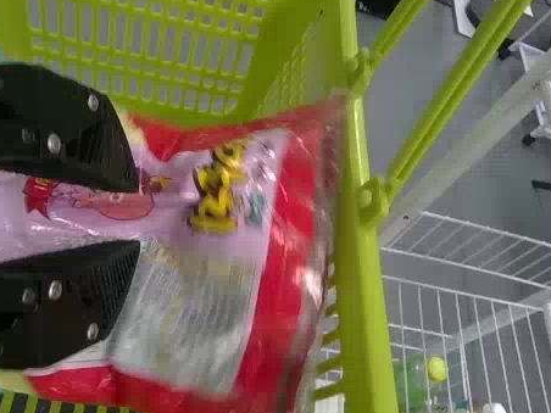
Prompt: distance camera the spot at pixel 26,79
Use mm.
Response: 124

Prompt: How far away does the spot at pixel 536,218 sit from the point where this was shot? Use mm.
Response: 1664

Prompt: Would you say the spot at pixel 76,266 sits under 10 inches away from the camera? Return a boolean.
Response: True

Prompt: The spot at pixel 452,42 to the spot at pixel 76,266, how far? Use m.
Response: 2.284

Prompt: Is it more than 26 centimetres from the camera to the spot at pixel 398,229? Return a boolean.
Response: True

